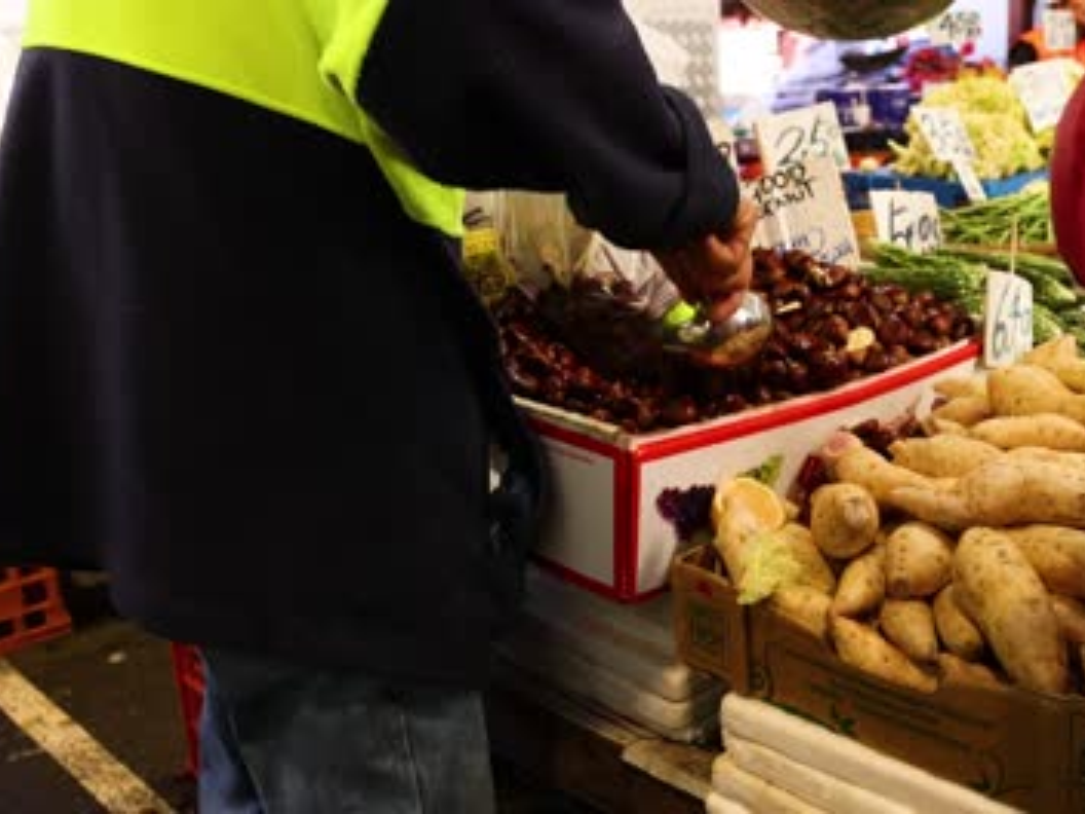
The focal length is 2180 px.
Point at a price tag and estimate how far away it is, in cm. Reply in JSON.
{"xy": [806, 211], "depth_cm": 282.9}
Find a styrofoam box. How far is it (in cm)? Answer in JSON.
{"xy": [688, 457], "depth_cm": 224.9}
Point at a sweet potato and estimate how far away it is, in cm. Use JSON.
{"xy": [1046, 497], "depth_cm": 210.1}
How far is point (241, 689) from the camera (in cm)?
197.5
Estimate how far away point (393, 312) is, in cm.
189.8
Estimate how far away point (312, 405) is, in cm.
189.2
